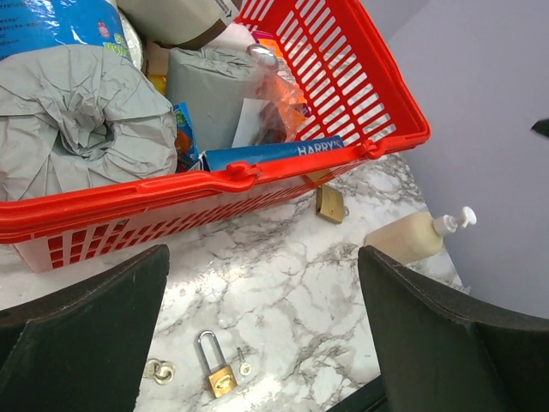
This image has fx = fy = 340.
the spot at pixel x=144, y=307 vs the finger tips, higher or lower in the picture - lower
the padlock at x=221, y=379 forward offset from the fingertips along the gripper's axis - 1.6 centimeters
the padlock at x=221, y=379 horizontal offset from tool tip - left: 5.8 centimeters
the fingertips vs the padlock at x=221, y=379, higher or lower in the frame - higher
